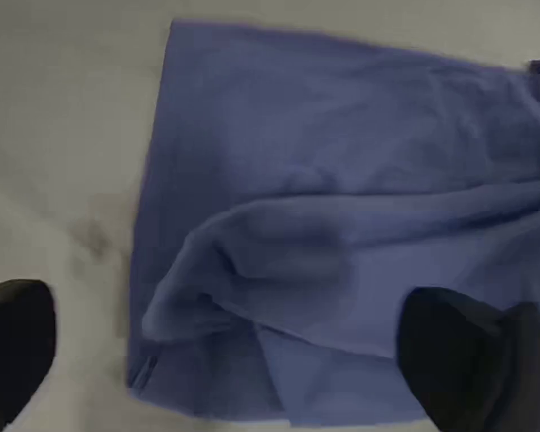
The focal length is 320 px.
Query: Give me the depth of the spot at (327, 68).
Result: 24.5 centimeters
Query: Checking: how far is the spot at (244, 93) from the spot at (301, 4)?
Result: 16.6 centimeters
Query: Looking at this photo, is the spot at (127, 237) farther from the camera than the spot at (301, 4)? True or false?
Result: false
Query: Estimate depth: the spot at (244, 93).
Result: 22.6 centimeters
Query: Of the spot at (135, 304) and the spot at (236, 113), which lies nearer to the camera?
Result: the spot at (135, 304)
